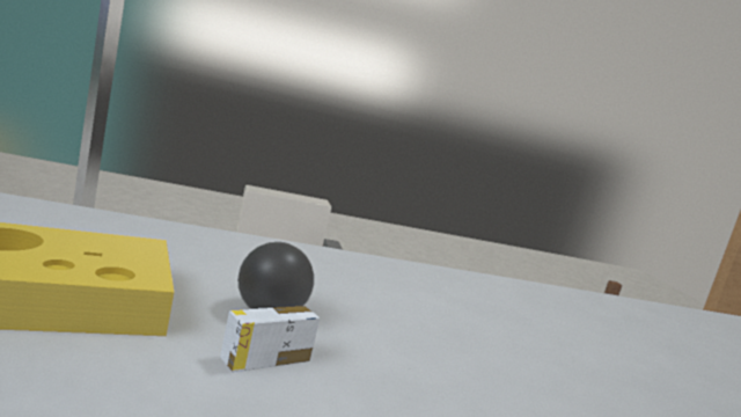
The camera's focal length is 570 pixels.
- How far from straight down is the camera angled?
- about 79°
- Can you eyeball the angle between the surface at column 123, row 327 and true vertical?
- about 0°
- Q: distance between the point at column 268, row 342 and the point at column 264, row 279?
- about 2.8 inches
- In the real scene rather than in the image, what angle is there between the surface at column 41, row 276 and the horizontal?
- about 1°
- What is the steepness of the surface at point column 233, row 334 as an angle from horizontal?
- about 90°
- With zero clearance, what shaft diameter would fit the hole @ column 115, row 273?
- about 1.1 inches
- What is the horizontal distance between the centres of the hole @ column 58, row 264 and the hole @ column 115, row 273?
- about 1.6 inches
